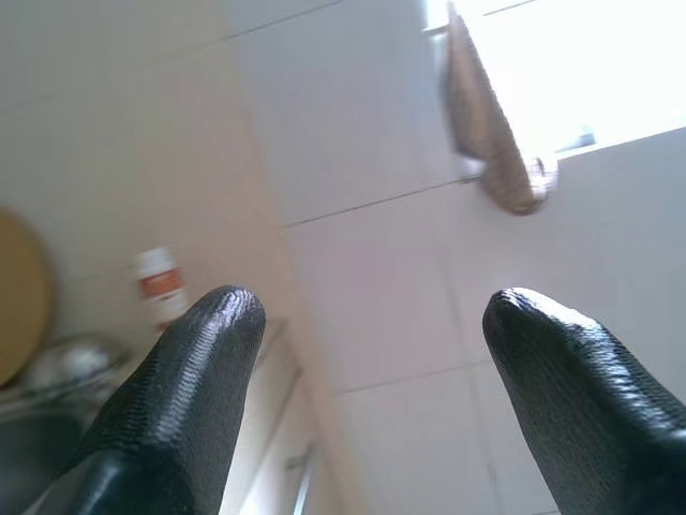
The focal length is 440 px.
depth at the spot at (227, 351) (cm) ... 7.9
measured depth of the spot at (407, 88) (cm) ... 52.1
depth to the spot at (308, 446) (cm) ... 52.7
the spot at (308, 446) distance from the spot at (366, 459) (cm) ... 14.4
the spot at (586, 128) to the spot at (452, 385) straight line (cm) ... 39.4
more distant: the spot at (473, 72) or the spot at (452, 385) ... spot at (452, 385)
